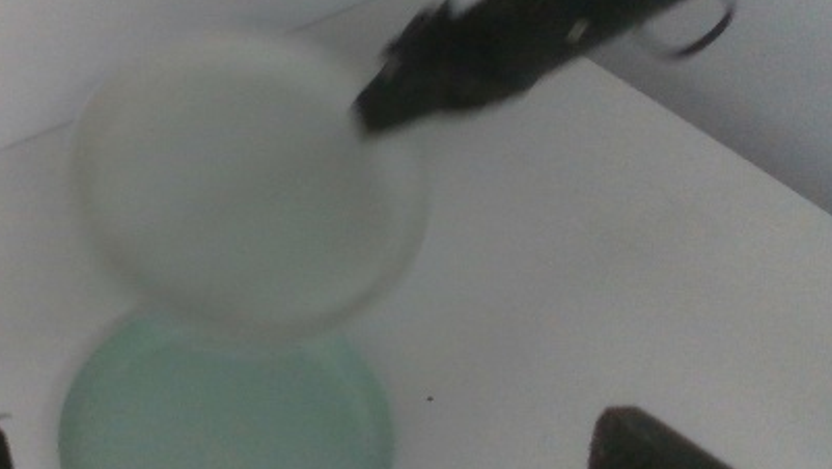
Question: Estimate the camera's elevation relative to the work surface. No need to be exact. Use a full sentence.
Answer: The lens's height over the work surface is 480 millimetres.

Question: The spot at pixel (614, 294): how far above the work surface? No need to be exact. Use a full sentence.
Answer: Measured up from the work surface, the spot at pixel (614, 294) is at 0 millimetres.

